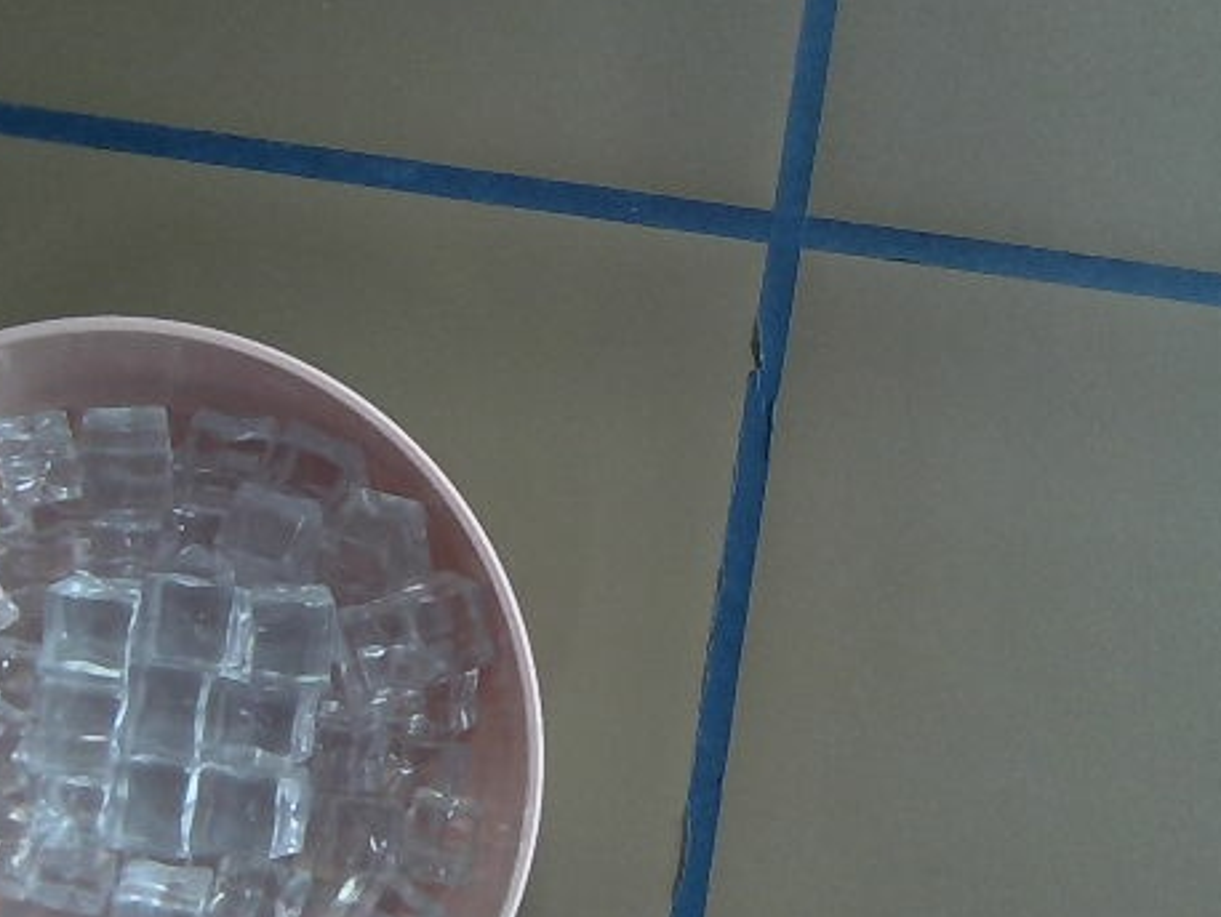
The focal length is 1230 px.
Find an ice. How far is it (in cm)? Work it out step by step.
Position in the image: (35, 457)
Edges: (30, 413), (41, 503)
Apparent span = √((41 - 30)² + (503 - 413)²) = 91 px
Physical span ≈ 2.4 cm
Depth = focal length × physical span / apparent span = 1230 × 2.4 / 91 = 32.4 cm
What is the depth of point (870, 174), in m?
0.38
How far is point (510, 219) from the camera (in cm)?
38.4
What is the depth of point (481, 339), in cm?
38.3
